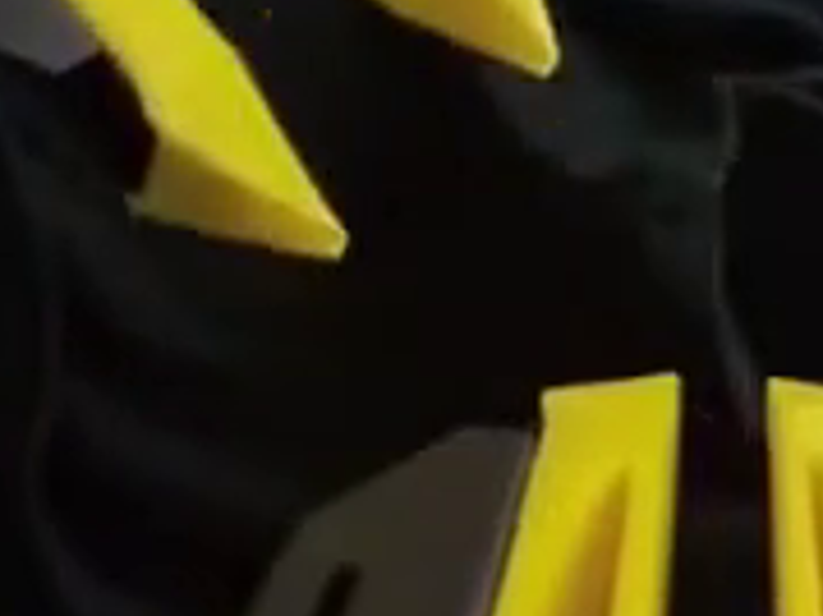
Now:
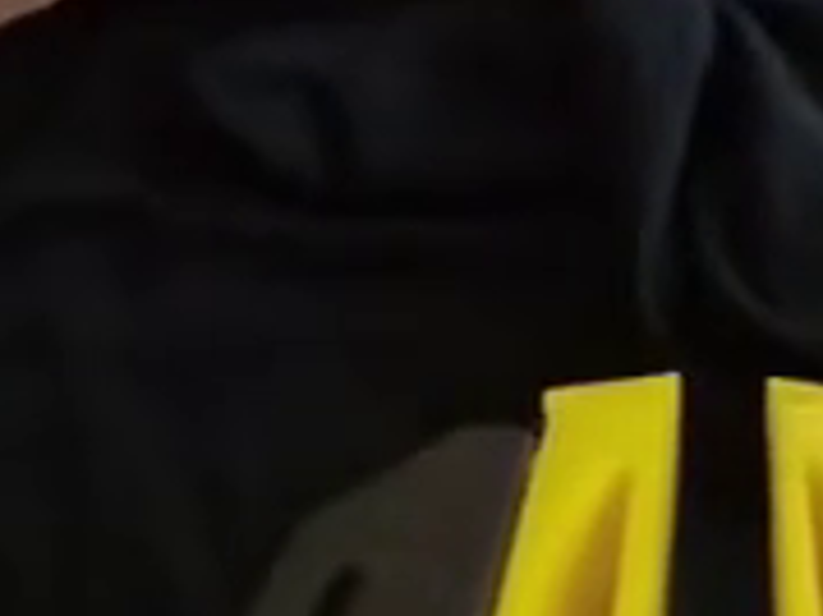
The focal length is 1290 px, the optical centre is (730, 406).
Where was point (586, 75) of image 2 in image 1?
out of view
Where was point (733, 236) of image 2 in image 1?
out of view
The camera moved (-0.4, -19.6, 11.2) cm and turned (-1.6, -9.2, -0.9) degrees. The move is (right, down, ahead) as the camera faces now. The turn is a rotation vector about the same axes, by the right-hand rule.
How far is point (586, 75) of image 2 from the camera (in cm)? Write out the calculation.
In image 1: out of view, so can't triangulate
Estimated depth ≈ 32.5 cm
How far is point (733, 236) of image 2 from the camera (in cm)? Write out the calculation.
In image 1: out of view, so can't triangulate
Estimated depth ≈ 29.6 cm
